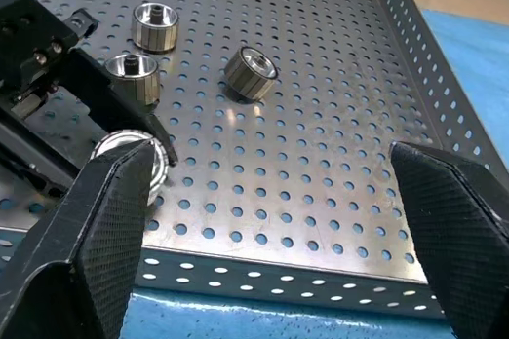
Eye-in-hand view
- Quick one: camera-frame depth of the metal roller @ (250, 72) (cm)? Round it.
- 27 centimeters.
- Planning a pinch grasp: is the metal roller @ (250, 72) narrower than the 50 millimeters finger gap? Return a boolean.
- true
